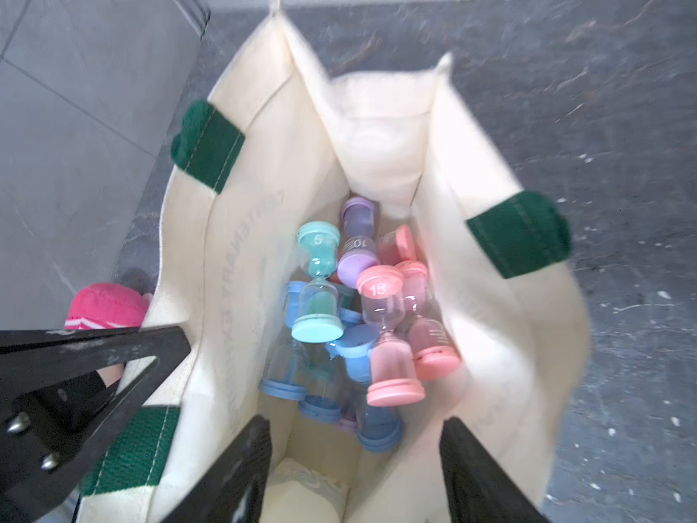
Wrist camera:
In the pointing direction, the distance still to close between the jaws and the pink hourglass seen at (x=386, y=335) is 13.1 cm.
The TCP must translate sideways to align with the pink hourglass seen at (x=386, y=335), by 1.9 cm to the right.
